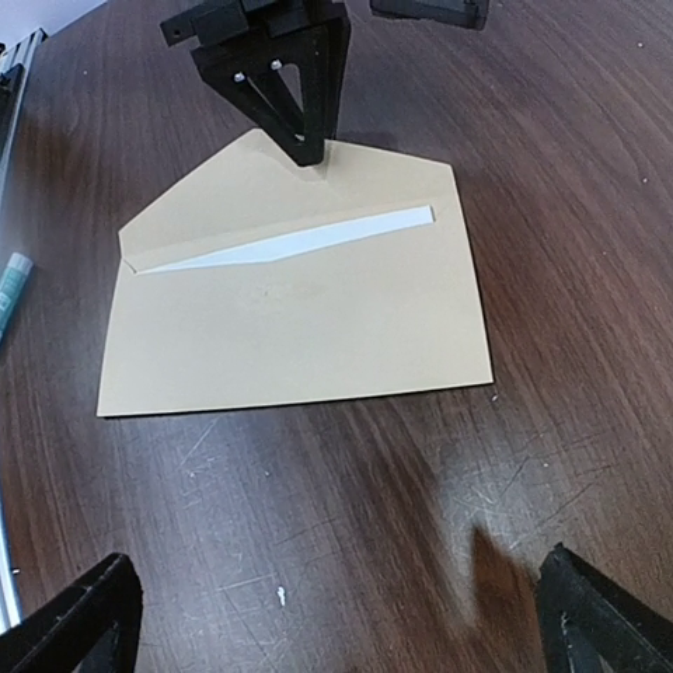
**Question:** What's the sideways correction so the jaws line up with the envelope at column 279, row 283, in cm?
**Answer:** left: 3.1 cm

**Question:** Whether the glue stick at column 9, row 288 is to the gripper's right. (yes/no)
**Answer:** no

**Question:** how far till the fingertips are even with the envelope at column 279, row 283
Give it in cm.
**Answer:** 18.7 cm

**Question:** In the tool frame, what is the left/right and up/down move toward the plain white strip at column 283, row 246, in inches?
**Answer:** left: 1.2 in; up: 1.0 in

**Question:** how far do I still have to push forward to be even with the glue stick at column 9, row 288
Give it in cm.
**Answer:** 22.7 cm

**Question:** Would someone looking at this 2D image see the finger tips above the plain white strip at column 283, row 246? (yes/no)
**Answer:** no

